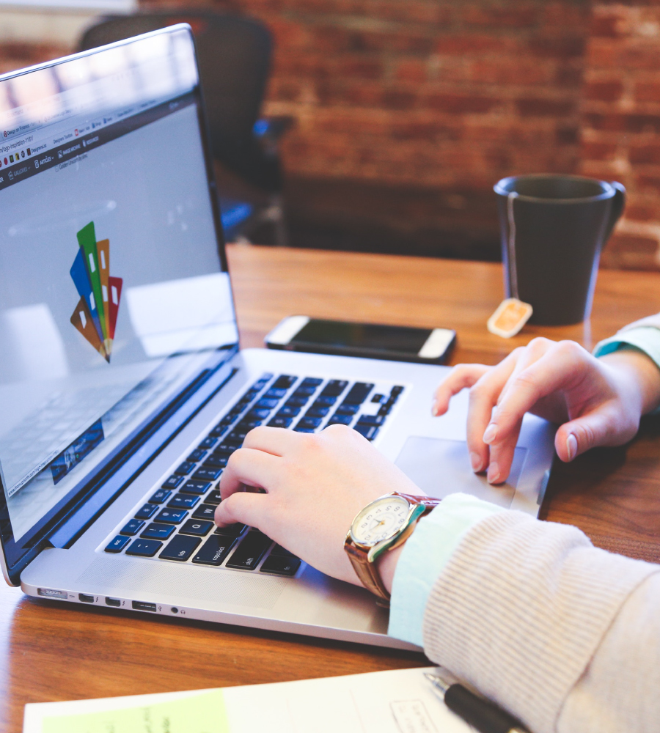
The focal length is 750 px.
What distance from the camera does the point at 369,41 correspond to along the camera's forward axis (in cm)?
265

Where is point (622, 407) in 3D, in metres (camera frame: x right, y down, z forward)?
(0.25, 0.04, 0.63)

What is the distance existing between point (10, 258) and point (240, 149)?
1.54 meters

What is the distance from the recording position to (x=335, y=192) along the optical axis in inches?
112

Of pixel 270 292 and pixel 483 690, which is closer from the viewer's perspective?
pixel 483 690

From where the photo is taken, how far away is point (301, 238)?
108 inches

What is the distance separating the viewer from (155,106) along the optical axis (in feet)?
2.21

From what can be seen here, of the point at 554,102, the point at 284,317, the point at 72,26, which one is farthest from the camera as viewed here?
the point at 72,26

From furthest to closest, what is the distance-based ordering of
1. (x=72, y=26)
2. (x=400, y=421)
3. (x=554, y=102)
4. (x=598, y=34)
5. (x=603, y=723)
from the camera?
(x=72, y=26) → (x=554, y=102) → (x=598, y=34) → (x=400, y=421) → (x=603, y=723)

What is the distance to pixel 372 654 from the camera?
450 millimetres

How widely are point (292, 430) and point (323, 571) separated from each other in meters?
0.16

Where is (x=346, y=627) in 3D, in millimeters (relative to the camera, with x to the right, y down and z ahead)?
(10, 157, 450)

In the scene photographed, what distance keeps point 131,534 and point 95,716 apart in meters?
0.14

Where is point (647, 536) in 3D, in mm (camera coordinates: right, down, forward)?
(230, 123, 541)

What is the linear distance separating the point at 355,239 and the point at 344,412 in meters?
2.06

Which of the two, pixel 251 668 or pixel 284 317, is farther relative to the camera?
pixel 284 317

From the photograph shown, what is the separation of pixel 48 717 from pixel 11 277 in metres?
0.27

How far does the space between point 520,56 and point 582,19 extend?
0.71 feet

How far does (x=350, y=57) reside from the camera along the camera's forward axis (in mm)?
2693

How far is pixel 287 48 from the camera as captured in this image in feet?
8.99

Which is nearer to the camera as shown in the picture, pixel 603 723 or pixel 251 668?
pixel 603 723

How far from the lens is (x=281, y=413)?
0.68 metres

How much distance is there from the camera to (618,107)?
6.17 feet
